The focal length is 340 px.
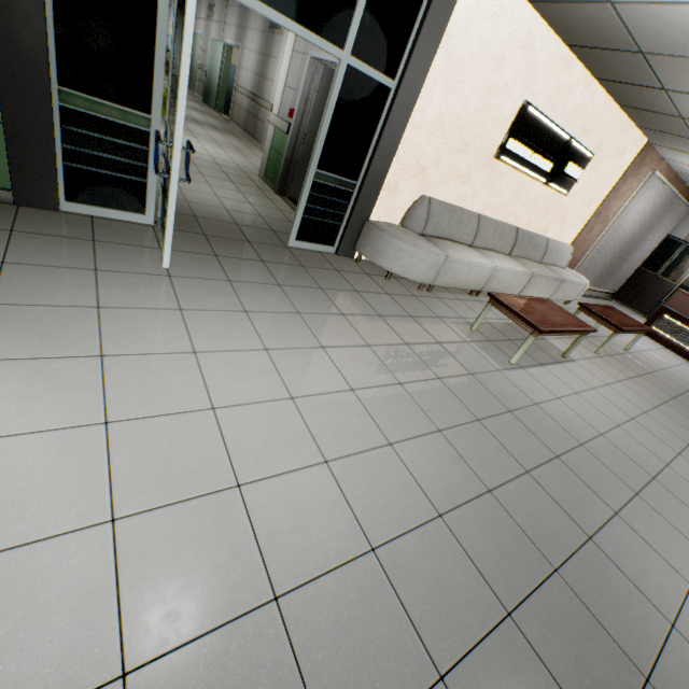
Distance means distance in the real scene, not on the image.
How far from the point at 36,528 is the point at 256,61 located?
1229 cm

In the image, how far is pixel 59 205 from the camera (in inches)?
120

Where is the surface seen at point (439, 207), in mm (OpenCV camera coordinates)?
(1374, -1980, 4969)

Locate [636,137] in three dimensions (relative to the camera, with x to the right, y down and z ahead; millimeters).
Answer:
(5545, -3931, 6535)

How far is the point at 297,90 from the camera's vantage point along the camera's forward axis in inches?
221

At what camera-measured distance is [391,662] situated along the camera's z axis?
1.31 meters

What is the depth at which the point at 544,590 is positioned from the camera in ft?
5.90

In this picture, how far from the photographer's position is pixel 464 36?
12.5 ft

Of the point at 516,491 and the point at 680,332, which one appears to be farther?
the point at 680,332

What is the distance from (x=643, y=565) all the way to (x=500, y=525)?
105 centimetres

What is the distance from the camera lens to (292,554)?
149cm

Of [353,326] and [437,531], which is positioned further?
[353,326]

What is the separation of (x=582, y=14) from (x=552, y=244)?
4.20 meters

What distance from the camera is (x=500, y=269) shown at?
17.9 feet

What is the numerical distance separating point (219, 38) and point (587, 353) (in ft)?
51.1

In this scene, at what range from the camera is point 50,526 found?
4.16 ft

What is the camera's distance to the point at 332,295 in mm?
3732

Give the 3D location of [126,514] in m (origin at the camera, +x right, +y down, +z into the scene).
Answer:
(-0.88, 0.68, 1.39)

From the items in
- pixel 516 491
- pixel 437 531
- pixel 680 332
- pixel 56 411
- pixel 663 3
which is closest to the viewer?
pixel 56 411

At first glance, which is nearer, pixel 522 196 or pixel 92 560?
pixel 92 560

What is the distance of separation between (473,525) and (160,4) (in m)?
4.24

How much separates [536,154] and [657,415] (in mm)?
4156

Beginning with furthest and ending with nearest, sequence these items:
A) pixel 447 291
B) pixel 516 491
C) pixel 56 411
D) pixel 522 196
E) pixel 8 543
pixel 522 196 > pixel 447 291 > pixel 516 491 > pixel 56 411 > pixel 8 543
